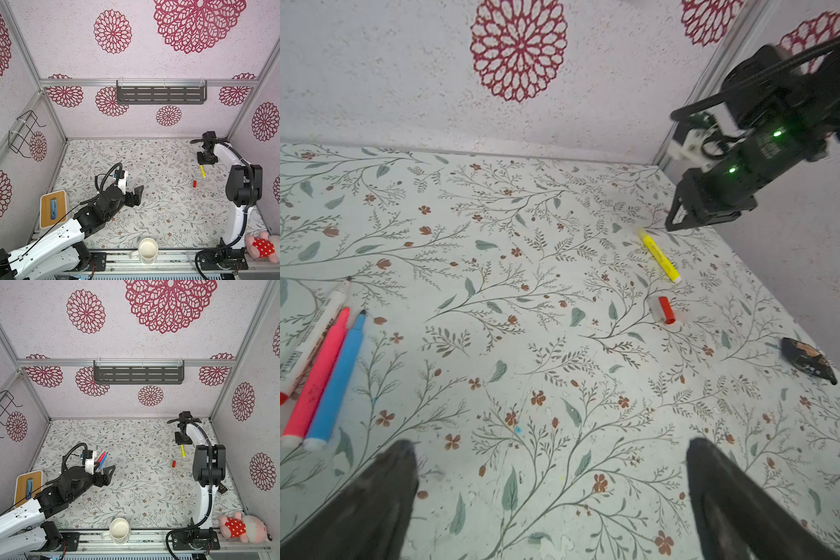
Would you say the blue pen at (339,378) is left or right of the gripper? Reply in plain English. My answer: left.
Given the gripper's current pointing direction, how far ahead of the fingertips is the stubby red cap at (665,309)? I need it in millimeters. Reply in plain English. Estimated 334 mm.
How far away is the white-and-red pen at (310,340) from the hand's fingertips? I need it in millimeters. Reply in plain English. The fingertips are 291 mm from the white-and-red pen at (310,340).
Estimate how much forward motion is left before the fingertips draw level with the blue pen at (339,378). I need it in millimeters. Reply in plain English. 152 mm ahead.
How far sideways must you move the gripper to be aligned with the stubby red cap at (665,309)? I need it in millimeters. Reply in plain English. Just about 170 mm right.
